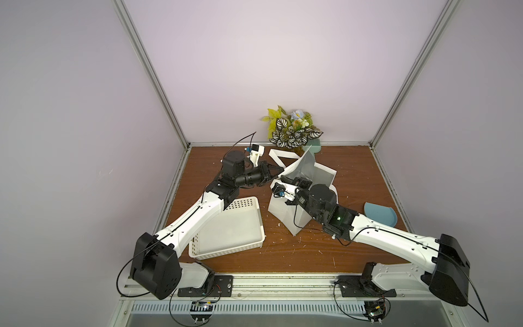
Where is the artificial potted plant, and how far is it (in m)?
(293, 130), 0.947 m
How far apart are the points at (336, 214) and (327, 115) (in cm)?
66.8
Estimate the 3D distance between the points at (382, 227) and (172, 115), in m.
1.077
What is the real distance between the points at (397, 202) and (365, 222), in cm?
65.4
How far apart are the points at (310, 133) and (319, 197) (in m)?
0.486
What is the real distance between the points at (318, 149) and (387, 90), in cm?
46.3
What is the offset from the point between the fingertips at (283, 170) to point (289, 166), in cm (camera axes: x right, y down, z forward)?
2.5, -1.5, 2.1
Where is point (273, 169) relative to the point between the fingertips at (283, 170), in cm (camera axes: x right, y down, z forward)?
-3.8, -0.3, -0.6
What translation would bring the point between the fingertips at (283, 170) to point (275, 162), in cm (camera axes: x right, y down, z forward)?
-3.0, -3.2, 3.0
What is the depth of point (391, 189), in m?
1.077
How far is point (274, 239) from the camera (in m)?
0.867
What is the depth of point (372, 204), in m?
0.954
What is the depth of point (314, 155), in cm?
116.7
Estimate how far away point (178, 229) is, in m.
0.462
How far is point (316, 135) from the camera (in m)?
0.952
